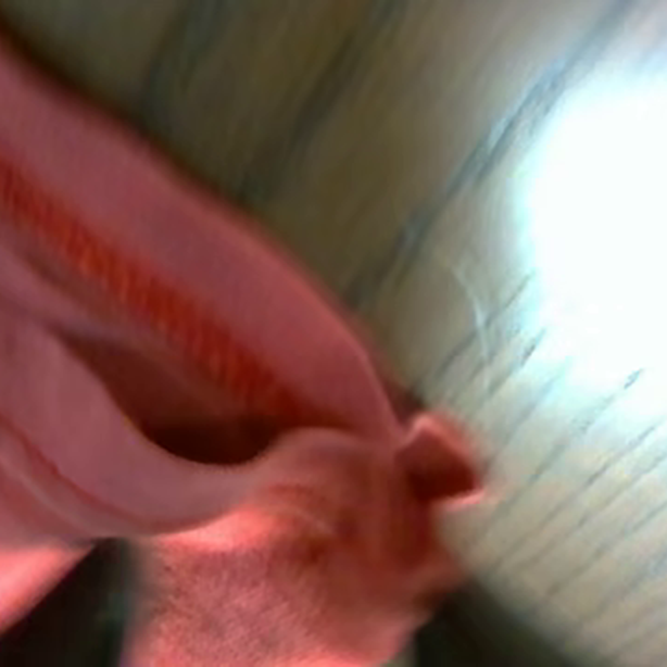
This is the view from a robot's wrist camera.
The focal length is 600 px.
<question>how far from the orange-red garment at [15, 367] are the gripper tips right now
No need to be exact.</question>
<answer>About 5 centimeters.</answer>
